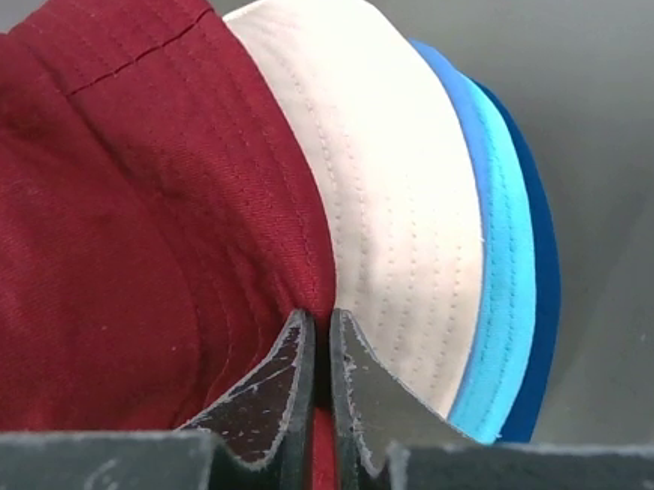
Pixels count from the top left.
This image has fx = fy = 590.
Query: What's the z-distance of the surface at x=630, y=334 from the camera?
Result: 25.4 cm
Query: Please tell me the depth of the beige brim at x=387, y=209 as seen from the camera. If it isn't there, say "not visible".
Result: 16.5 cm
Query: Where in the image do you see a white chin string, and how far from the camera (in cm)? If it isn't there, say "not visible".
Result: not visible
